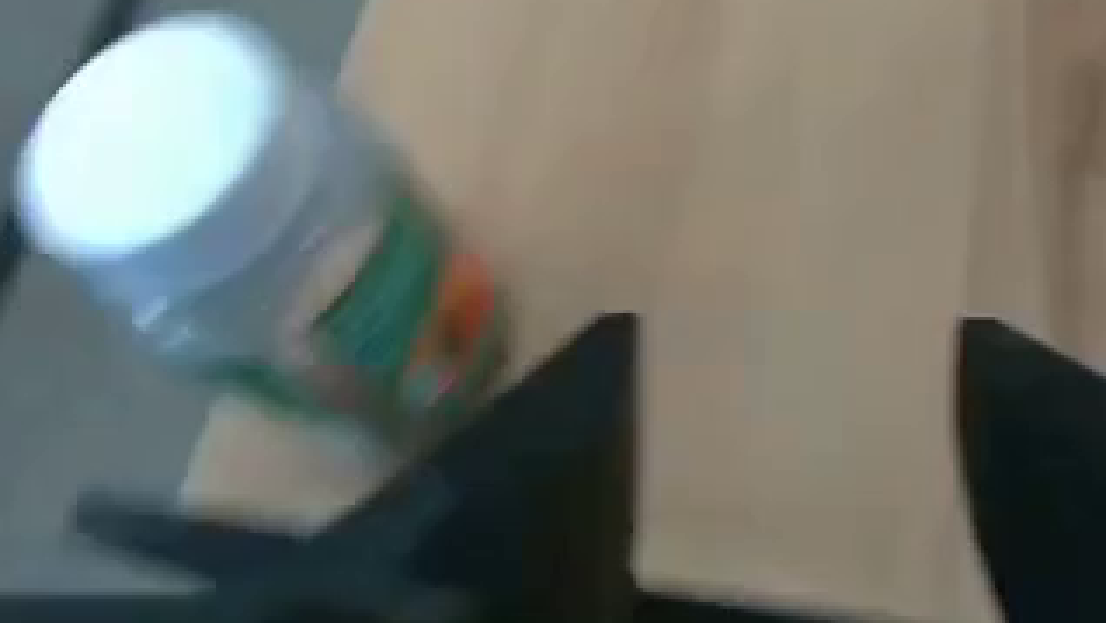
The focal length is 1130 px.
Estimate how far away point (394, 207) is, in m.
0.232
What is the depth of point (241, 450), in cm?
30.3
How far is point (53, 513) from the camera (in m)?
1.370
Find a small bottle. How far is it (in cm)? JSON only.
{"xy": [220, 196], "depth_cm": 19.4}
